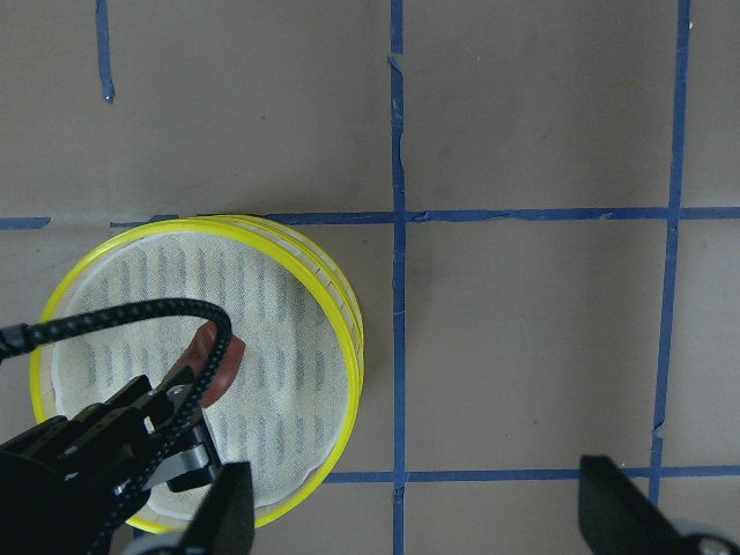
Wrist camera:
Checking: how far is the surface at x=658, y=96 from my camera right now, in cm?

44.6 centimeters.

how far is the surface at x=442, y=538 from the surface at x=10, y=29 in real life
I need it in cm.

58.1 centimeters.

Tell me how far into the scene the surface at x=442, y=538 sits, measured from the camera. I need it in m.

0.503 meters.

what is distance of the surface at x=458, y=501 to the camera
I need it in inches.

19.6 inches.

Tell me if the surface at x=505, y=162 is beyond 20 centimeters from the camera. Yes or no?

Yes.

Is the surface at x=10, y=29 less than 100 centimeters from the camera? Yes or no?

Yes.

